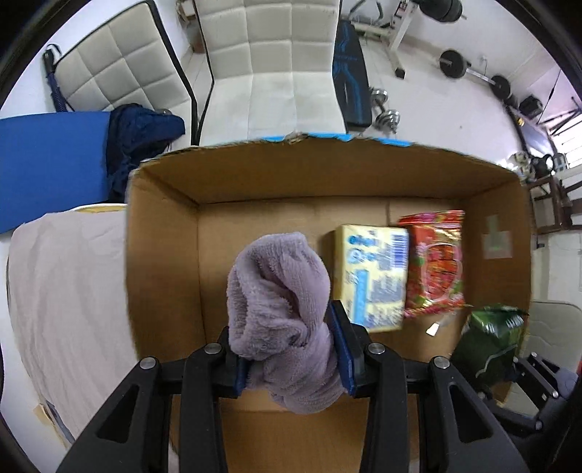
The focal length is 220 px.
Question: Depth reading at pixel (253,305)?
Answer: 7.4 centimeters

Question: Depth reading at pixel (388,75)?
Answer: 104.3 centimeters

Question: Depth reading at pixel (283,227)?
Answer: 21.4 centimeters

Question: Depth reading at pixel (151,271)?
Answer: 13.0 centimeters

